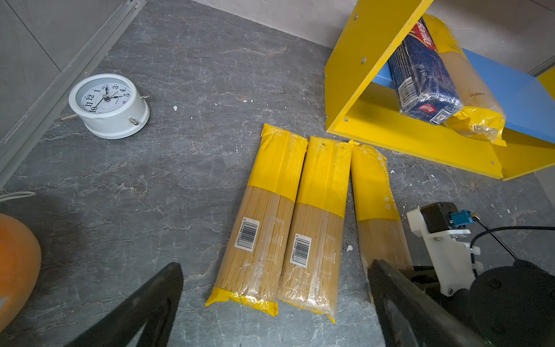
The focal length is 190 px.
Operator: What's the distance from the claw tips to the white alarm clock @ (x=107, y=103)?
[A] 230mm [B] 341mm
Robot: [B]
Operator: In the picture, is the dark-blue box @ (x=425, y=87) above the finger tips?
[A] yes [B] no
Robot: [A]
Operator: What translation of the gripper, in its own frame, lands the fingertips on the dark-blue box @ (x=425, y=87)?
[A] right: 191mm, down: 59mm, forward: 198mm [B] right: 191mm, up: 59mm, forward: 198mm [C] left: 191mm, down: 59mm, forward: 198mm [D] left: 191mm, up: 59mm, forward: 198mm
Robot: [B]
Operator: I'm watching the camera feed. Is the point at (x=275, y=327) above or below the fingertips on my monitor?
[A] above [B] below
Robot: [B]
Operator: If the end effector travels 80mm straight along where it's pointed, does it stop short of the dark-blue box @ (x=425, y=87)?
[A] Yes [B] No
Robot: [A]
